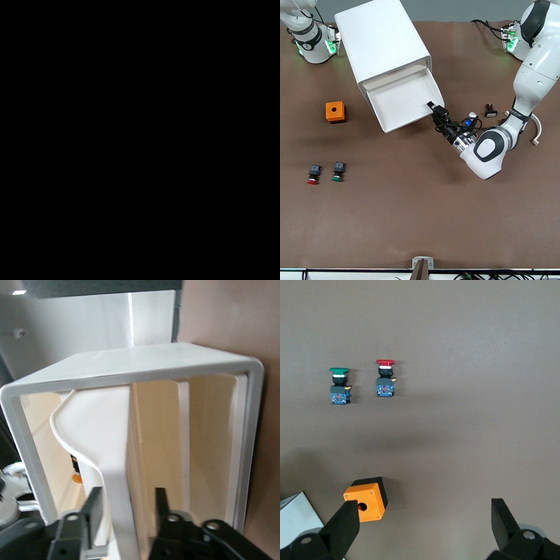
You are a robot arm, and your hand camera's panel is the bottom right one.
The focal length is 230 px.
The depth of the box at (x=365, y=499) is 52 centimeters.
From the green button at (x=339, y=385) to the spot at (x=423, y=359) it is 19 centimeters.
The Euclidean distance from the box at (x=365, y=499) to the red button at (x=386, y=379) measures 27 centimeters.
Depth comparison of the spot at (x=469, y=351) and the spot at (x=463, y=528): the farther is the spot at (x=463, y=528).
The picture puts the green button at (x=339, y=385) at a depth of 51 centimeters.
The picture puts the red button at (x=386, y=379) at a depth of 49 centimeters.
